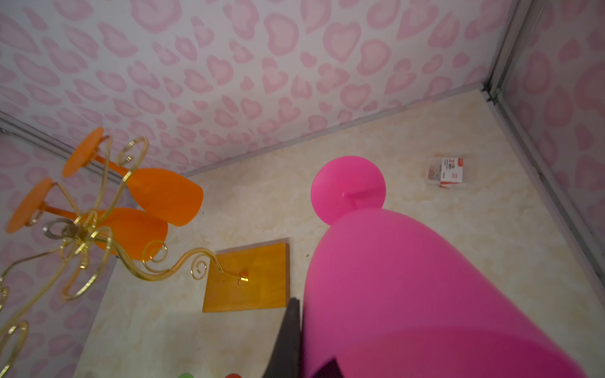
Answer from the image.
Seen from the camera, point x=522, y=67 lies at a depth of 0.414 metres.
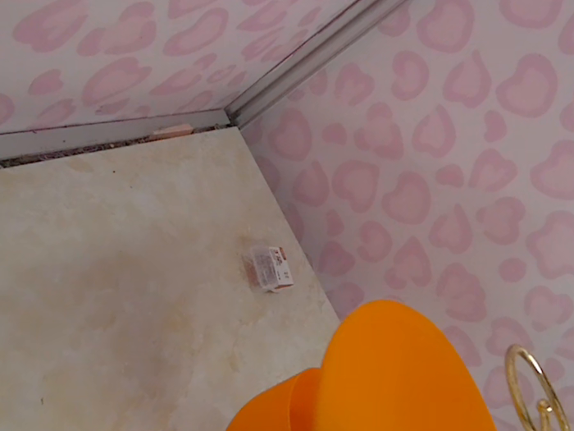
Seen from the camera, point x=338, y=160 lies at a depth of 0.811 metres.
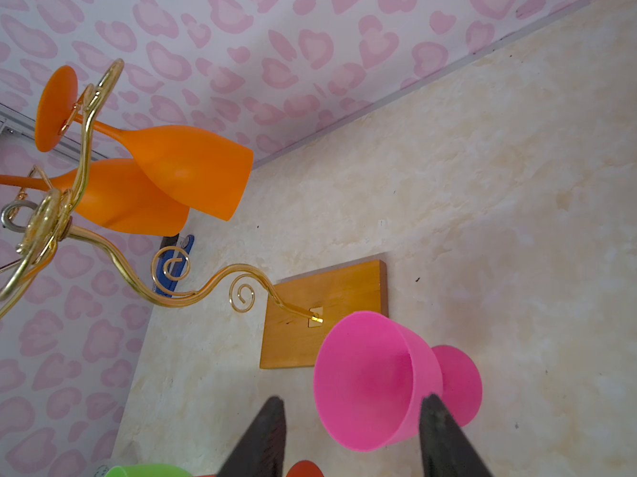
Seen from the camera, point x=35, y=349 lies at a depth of 0.728 metres.
